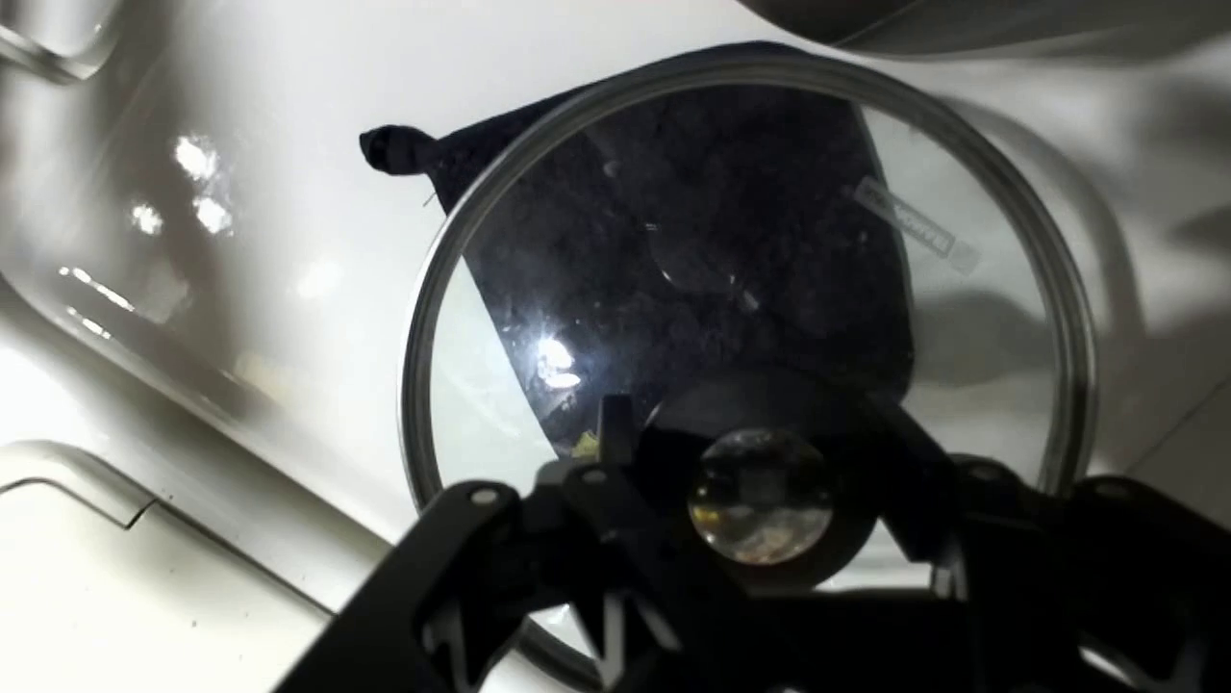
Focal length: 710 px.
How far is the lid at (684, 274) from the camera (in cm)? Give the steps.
Real size ≈ 17.2 cm
Opposite edges: (422, 280), (1072, 267)
Size in pixels = √((1072 - 422)² + (280 - 267)²) = 650 px
Distance = focal length × real size / size in pixels = 710 × 17.2 / 650 = 18.8 cm
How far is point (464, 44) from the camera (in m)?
0.262
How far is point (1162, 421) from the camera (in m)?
0.309
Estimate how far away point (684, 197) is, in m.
0.188
